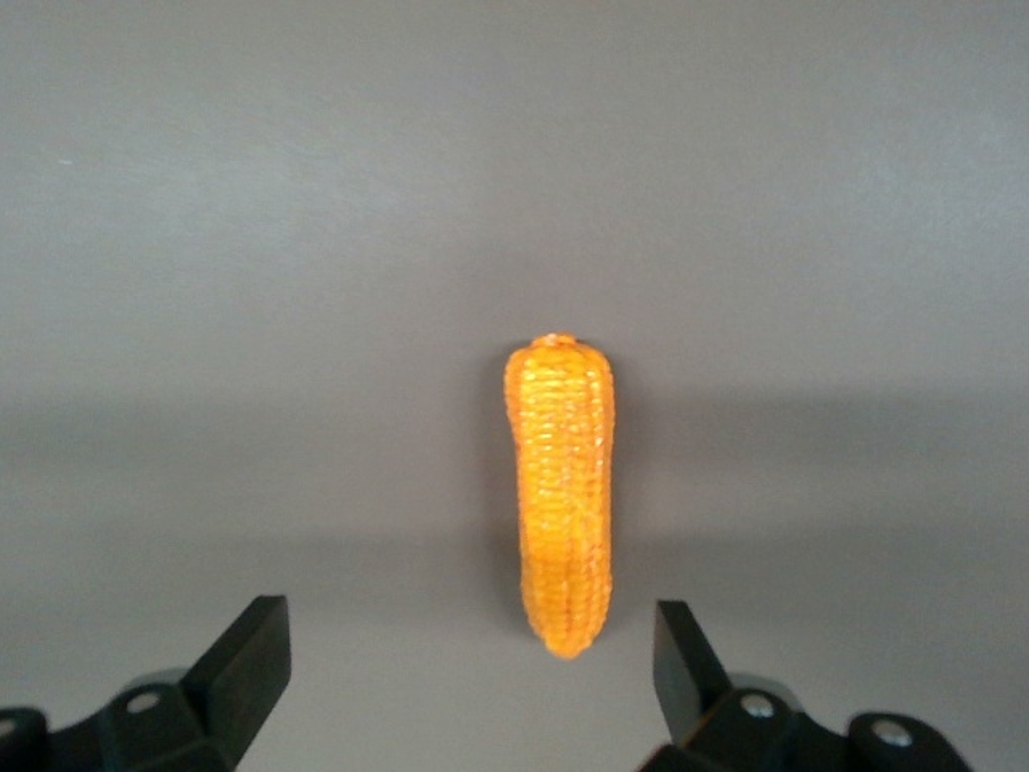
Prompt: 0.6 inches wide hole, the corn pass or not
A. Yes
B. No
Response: B

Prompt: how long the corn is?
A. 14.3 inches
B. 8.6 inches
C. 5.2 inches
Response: C

